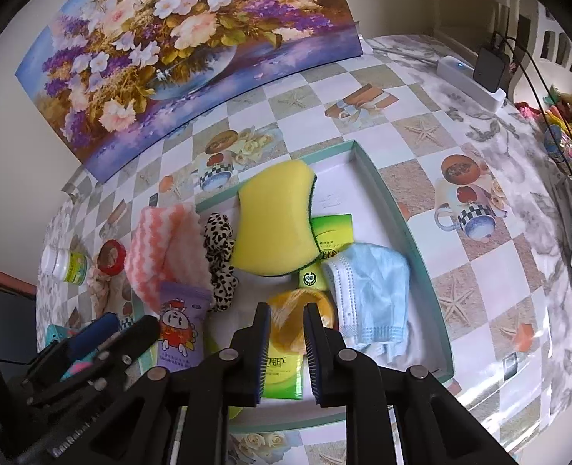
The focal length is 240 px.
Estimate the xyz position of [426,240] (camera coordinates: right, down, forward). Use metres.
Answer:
(0.132, 0.006, 0.194)

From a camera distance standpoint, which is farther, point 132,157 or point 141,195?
point 132,157

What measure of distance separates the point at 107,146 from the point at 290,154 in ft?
1.257

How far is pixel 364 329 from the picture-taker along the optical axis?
0.156 metres

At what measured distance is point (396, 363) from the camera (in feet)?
0.536

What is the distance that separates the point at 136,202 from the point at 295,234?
0.308 metres

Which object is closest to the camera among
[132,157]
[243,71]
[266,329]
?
[266,329]

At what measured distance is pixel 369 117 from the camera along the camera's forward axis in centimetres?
26.1

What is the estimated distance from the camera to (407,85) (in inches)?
10.39

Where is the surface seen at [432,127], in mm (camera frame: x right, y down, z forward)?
(182, -134, 232)

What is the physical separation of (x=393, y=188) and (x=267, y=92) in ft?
0.825

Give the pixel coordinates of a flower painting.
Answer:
(170, 53)

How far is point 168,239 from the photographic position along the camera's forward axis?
0.193 m

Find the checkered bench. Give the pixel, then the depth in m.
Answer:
(471, 276), 0.169 m

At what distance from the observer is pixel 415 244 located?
0.550ft

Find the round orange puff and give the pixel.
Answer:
(298,318)

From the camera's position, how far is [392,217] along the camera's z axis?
0.197m

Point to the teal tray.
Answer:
[406, 222]

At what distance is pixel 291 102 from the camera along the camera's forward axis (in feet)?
1.000

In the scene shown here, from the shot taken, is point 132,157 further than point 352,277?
Yes

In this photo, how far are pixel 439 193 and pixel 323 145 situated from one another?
0.464ft
